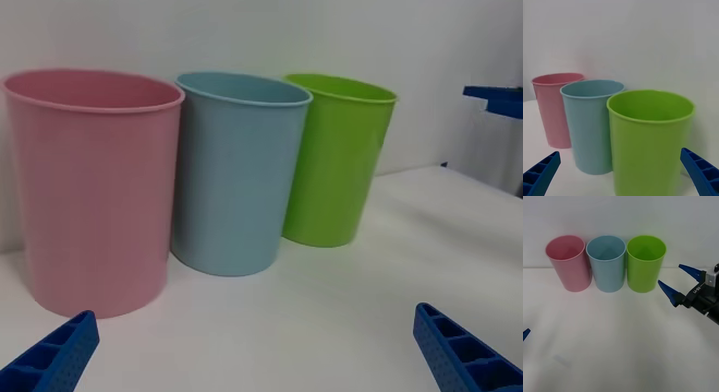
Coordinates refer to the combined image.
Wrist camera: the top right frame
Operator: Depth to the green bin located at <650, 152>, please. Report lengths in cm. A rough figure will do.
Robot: 26cm
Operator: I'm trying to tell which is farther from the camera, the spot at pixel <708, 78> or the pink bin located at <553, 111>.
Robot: the pink bin located at <553, 111>
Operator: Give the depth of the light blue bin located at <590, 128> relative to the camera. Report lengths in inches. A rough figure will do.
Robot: 14in
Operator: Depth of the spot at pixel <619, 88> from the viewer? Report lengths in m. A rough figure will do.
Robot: 0.45m
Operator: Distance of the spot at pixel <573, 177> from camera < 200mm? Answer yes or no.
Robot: no
